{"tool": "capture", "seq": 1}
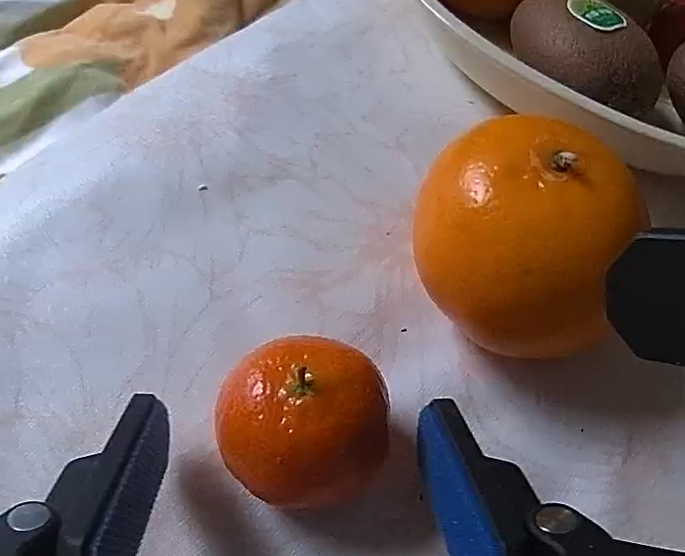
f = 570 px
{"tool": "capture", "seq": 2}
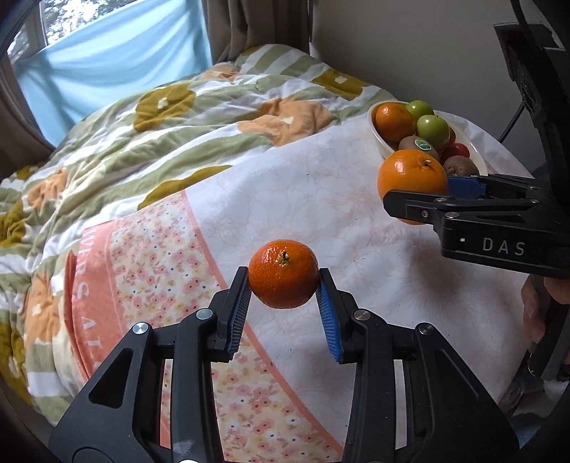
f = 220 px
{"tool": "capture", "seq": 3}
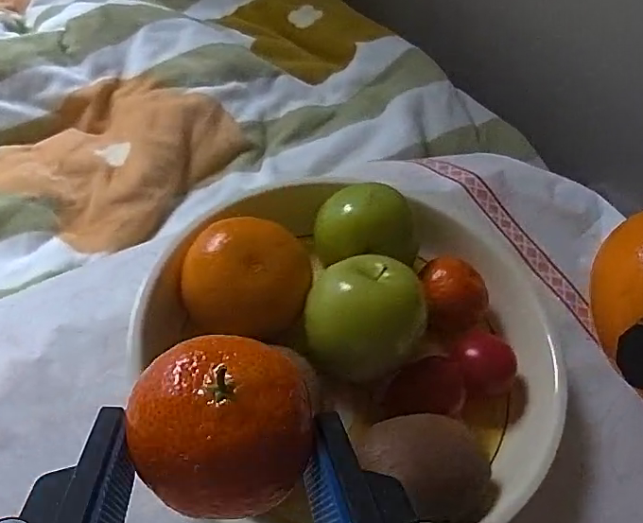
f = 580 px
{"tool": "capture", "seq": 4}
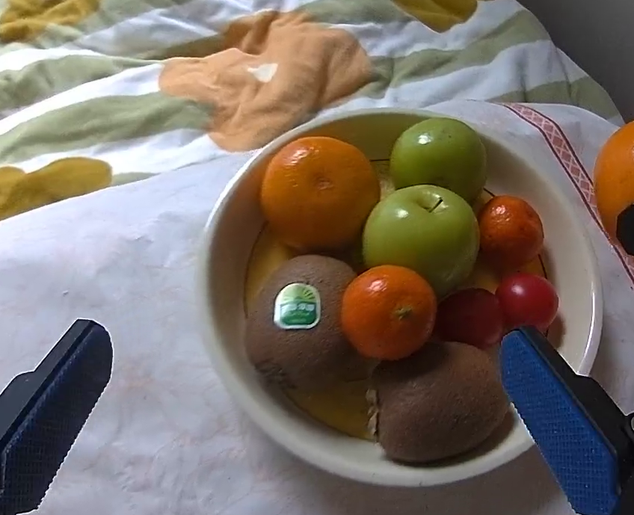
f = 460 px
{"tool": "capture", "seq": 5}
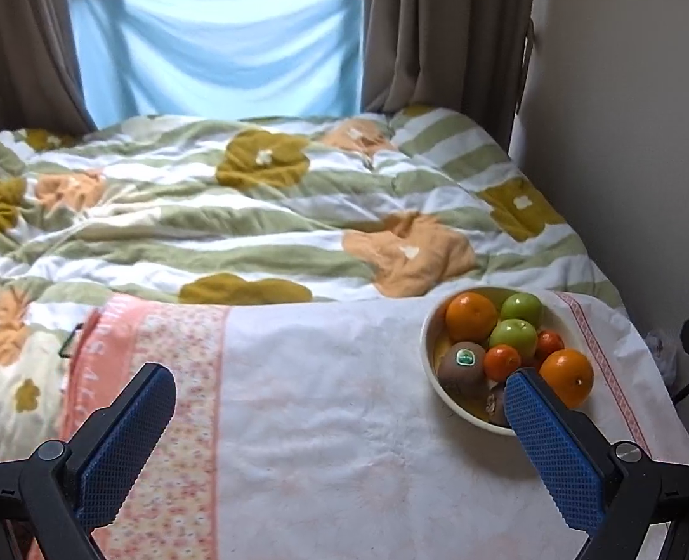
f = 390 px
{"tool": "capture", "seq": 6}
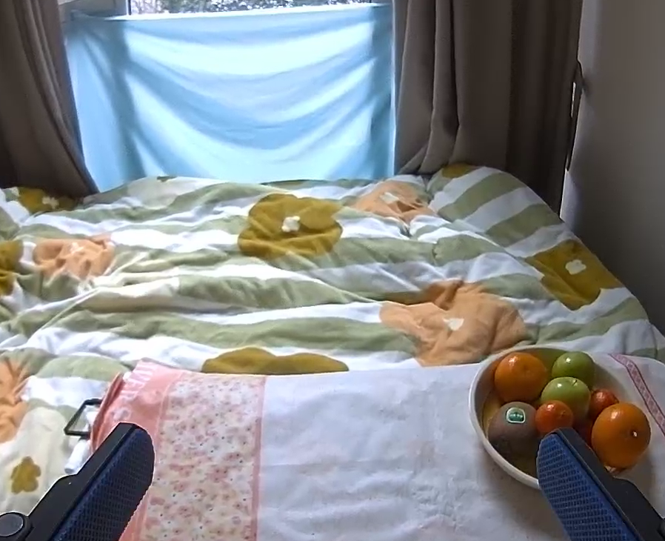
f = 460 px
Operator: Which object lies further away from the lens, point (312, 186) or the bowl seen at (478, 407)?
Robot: Of point (312, 186) and the bowl seen at (478, 407), the one farther from the camera is point (312, 186).
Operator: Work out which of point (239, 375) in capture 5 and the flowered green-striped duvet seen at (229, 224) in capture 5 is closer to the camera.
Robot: Of point (239, 375) in capture 5 and the flowered green-striped duvet seen at (229, 224) in capture 5, nearest the camera position is point (239, 375) in capture 5.
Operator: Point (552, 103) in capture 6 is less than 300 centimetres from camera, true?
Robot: Yes
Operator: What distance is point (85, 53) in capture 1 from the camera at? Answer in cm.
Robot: The z-distance from the camera to point (85, 53) in capture 1 is 45.3 centimetres.
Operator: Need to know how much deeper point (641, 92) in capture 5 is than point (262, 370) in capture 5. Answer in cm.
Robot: The front-to-back separation from point (262, 370) in capture 5 back to point (641, 92) in capture 5 is 31.4 centimetres.
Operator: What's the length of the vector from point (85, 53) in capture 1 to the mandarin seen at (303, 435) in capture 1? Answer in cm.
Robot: In the real scene, point (85, 53) in capture 1 and the mandarin seen at (303, 435) in capture 1 are separated by 47.8 centimetres, point to point.
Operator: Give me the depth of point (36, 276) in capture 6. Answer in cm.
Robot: Point (36, 276) in capture 6 has a depth from the camera of 94.3 centimetres.
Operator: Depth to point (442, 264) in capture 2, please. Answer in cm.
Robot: The estimated depth of point (442, 264) in capture 2 from the camera is 17.2 centimetres.
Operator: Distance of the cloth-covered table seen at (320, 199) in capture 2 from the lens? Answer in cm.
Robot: As far as I can tell, the cloth-covered table seen at (320, 199) in capture 2 is 21.6 centimetres from the camera.
